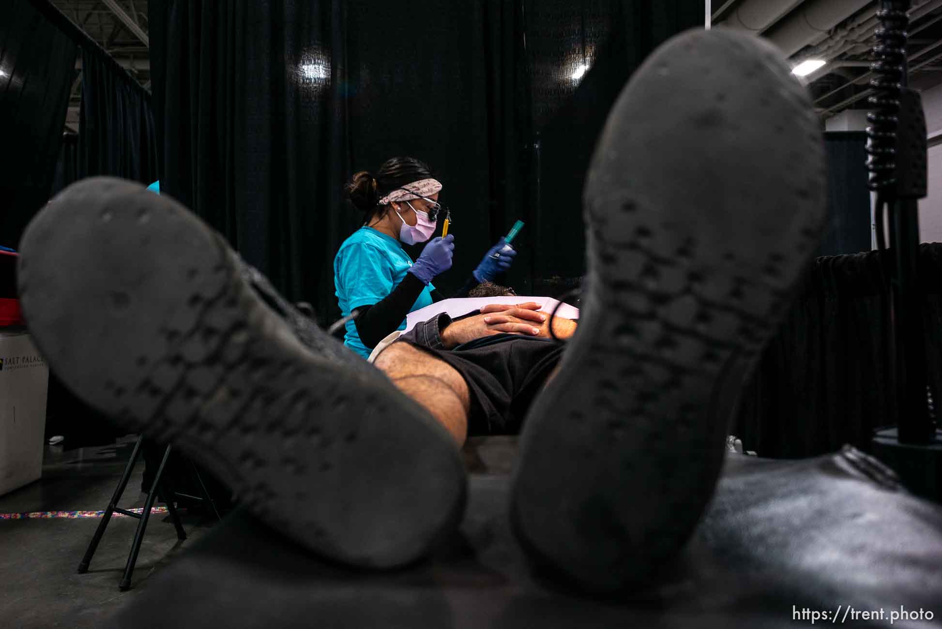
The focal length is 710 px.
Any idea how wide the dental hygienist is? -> 1.6ft
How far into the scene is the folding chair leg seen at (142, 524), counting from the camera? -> 6.6ft
